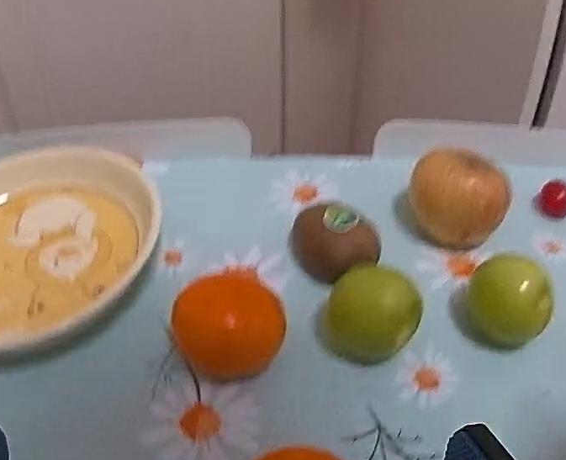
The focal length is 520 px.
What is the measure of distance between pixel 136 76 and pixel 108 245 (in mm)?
1037

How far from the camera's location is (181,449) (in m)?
0.24

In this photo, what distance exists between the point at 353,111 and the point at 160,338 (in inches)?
46.49

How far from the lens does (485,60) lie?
573 mm

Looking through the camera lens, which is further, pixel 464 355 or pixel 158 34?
pixel 158 34

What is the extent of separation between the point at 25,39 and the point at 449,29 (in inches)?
40.43

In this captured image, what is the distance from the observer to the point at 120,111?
4.358 ft

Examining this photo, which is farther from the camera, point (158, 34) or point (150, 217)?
point (158, 34)

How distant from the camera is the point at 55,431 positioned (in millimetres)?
244

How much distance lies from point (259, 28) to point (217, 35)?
105 millimetres

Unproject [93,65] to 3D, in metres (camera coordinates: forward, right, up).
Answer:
(1.226, -0.475, 0.434)

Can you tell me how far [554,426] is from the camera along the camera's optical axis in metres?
0.25

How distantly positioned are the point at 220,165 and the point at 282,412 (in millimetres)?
227

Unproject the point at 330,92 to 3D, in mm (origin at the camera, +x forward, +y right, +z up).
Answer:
(1338, 128, 365)

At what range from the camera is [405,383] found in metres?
0.28

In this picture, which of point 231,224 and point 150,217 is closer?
point 150,217

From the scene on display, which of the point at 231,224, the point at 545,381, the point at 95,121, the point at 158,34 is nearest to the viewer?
the point at 545,381

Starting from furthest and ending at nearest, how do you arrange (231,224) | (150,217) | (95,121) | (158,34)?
(95,121) > (158,34) > (231,224) > (150,217)

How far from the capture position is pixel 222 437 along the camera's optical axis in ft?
0.82

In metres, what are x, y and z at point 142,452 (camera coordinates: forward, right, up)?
(0.240, -0.070, -0.113)

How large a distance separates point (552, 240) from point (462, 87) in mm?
345

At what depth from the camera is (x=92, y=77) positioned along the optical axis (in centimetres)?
125.0

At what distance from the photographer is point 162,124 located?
40.6 centimetres
